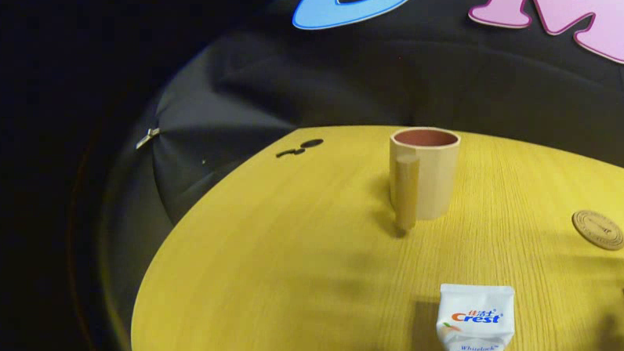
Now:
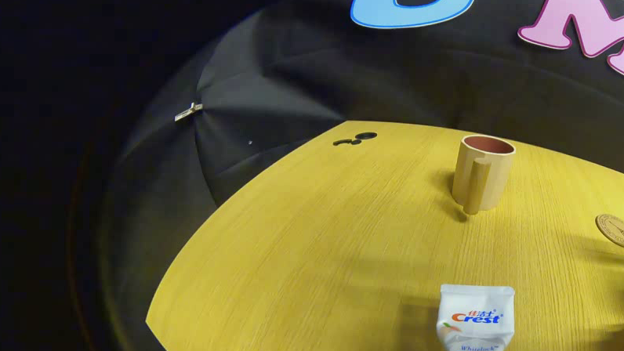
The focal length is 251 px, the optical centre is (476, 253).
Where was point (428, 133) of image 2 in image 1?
[379, 134]
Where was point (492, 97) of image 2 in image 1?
[446, 87]
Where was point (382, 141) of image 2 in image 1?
[328, 147]
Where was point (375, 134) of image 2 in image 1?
[321, 141]
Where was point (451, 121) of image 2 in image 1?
[406, 119]
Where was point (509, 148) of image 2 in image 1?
[452, 140]
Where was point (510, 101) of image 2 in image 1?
[467, 90]
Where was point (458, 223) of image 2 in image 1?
[397, 238]
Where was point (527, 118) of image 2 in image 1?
[488, 107]
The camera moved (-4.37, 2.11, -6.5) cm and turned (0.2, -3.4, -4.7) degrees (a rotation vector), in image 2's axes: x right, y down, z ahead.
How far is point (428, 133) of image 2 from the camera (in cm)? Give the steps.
In image 1: (379, 134)
Lens distortion: too large to triangulate
Estimated depth ≈ 55.4 cm
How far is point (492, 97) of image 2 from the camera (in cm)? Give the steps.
In image 1: (446, 87)
Lens distortion: too large to triangulate
Estimated depth ≈ 49.5 cm
